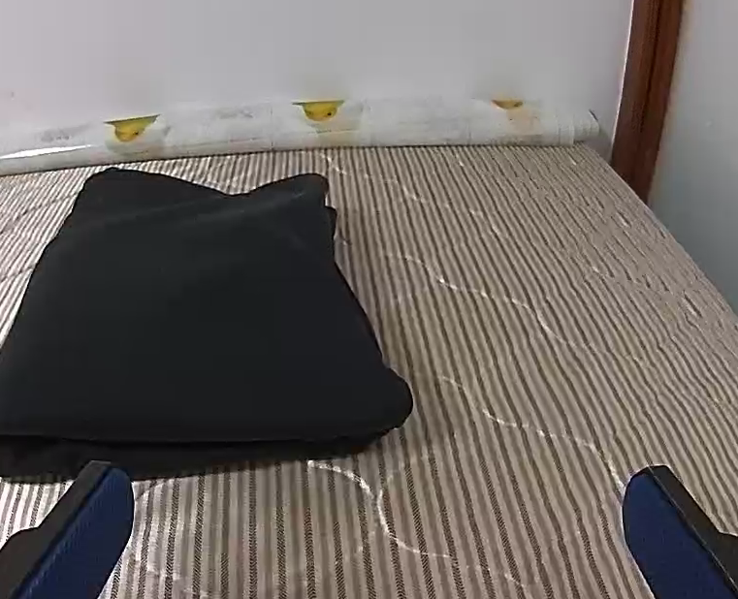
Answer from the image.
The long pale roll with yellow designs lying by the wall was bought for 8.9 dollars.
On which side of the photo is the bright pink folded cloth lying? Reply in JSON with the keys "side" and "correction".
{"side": "left", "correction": "The folded cloth is black, not bright pink."}

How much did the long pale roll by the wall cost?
The long pale roll cost 8.9 dollars.

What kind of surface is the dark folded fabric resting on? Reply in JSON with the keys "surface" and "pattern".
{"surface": "mattress", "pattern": "striped"}

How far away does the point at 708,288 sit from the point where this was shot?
536 millimetres

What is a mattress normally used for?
Sleeping or lying on

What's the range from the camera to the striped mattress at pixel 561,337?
478 millimetres

